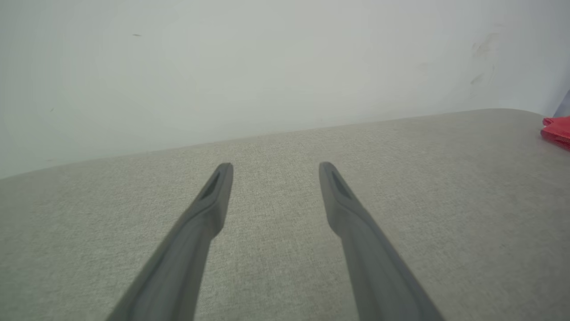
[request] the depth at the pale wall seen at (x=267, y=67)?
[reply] 18.6 inches
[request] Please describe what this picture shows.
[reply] Two grey gripper fingers point over a plain greyish surface with a pale wall behind it, and part of a red item shows at the right edge.
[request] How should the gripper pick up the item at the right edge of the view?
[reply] Move right to bring it fully into view first, then close the fingers gently on a raised part of it.
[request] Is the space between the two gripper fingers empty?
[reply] Yes, there is nothing held between the fingers.
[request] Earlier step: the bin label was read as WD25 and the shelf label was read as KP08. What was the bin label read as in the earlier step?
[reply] WD25
